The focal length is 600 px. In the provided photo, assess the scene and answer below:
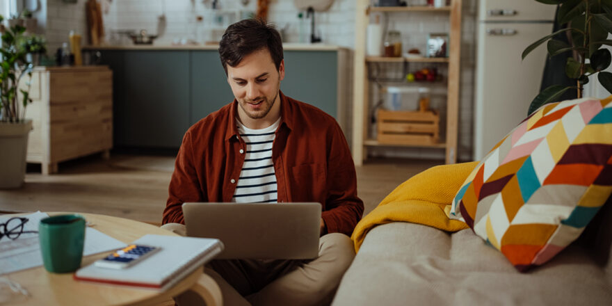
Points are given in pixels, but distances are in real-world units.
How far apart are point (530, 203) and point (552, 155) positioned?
0.11m

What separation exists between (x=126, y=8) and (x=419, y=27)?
9.14 ft

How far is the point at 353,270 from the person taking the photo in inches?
51.0

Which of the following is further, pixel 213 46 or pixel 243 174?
pixel 213 46

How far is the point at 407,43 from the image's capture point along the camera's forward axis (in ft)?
16.8

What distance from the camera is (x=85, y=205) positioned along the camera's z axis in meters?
3.38

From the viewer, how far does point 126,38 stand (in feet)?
18.9

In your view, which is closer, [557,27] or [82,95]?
[557,27]

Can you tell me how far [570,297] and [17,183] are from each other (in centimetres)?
358

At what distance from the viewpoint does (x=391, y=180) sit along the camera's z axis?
165 inches

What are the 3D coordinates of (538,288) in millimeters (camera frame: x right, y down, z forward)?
(448, 262, 1147)

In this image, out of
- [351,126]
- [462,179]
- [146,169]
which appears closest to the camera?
[462,179]

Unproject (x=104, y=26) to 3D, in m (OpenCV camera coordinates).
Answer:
(-1.93, -1.21, 5.71)

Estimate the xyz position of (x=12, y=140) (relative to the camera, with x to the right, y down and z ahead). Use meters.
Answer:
(-1.87, -0.08, 3.81)

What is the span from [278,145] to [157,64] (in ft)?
11.5

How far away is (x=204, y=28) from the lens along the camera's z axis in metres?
5.52

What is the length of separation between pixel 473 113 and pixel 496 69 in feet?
3.25

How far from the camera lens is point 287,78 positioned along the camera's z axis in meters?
4.81

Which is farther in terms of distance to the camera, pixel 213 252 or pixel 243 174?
pixel 243 174

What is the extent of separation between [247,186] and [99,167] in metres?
3.18

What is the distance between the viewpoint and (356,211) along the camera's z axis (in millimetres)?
1816

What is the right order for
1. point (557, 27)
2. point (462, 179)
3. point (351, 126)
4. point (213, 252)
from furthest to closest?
point (351, 126)
point (557, 27)
point (462, 179)
point (213, 252)

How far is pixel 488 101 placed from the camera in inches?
164
